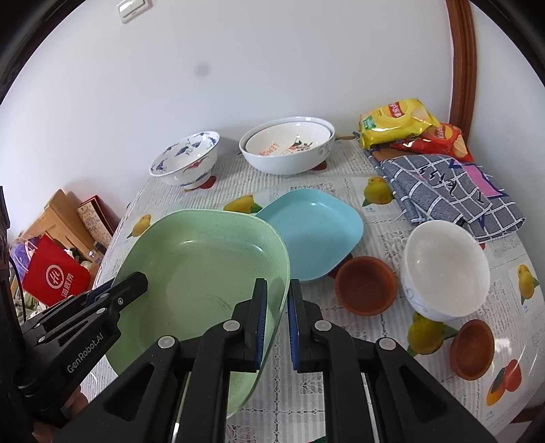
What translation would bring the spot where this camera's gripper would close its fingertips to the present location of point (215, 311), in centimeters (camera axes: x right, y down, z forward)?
(-4.4, 1.8, 0.4)

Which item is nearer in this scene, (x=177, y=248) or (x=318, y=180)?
(x=177, y=248)

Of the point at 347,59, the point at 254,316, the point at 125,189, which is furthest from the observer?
the point at 125,189

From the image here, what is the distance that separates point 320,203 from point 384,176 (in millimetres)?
140

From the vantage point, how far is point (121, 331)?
0.12 meters

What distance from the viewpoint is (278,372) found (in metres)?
0.19

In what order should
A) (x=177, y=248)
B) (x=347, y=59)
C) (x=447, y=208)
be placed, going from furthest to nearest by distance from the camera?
1. (x=347, y=59)
2. (x=447, y=208)
3. (x=177, y=248)

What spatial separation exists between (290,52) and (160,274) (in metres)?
0.49

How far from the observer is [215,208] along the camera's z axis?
382mm

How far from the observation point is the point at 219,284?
14.2 cm

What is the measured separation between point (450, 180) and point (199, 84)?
22.55 inches

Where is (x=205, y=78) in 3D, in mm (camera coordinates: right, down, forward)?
(-169, -365, 380)

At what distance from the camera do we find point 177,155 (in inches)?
18.68

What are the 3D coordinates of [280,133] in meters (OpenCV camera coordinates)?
(0.009, -0.234, 0.458)

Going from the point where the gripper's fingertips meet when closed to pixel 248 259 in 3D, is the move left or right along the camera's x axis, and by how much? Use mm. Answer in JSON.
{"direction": "left", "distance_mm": 21}

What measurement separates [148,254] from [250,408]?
7.51 inches

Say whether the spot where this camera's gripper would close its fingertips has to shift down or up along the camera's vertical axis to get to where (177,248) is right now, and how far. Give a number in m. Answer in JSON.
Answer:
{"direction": "up", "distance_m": 0.023}

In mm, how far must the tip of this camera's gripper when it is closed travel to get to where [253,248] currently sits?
36

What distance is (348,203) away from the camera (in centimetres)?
32.8

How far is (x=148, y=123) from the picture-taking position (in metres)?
0.44

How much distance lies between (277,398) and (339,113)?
573 millimetres

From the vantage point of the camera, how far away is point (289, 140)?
461 mm

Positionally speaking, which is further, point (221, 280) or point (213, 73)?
point (213, 73)

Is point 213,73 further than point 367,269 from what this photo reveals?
Yes

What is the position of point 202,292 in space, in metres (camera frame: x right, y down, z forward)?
(-0.054, 0.044, 0.142)

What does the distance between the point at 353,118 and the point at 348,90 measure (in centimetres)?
7.9

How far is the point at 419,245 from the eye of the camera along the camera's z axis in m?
0.21
